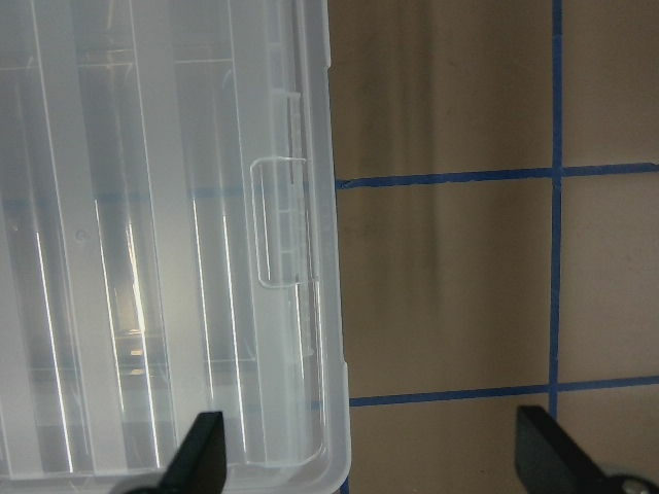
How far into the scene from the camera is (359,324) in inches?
20.45

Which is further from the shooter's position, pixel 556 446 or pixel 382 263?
pixel 382 263

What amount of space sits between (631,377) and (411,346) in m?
0.256

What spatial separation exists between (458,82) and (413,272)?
19.9 centimetres

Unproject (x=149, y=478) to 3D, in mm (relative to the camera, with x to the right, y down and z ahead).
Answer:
(-143, 182, 377)

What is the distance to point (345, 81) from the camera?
1.574 feet

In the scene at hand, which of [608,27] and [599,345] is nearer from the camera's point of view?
[608,27]

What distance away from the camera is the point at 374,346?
523mm

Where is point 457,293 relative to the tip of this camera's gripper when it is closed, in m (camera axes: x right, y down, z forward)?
(0.124, -0.007, 0.357)

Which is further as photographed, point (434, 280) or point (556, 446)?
point (434, 280)

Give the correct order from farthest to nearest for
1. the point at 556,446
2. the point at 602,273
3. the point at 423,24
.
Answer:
the point at 602,273
the point at 423,24
the point at 556,446

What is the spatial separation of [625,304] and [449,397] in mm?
219

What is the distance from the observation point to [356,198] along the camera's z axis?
19.62 inches

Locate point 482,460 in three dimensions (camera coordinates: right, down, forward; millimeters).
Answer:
(173, 245, 548)

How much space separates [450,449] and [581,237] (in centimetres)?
27.7

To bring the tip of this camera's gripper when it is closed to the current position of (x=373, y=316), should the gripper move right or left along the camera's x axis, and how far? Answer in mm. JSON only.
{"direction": "right", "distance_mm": 33}

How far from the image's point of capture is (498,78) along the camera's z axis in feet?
1.591

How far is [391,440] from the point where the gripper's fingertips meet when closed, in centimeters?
41.7

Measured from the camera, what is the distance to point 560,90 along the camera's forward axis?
1.604 ft

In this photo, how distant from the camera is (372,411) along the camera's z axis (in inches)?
21.03

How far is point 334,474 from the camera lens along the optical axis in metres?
0.365

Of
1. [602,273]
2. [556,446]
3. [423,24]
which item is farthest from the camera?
[602,273]

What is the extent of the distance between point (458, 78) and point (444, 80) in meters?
0.015

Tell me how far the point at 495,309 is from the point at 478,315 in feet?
0.066

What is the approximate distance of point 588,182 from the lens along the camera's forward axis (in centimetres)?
50.4

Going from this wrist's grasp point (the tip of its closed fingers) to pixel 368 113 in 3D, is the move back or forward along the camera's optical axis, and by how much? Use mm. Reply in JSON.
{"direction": "forward", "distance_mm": 325}

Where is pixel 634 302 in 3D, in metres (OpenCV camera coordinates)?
(0.334, 0.061, 0.526)
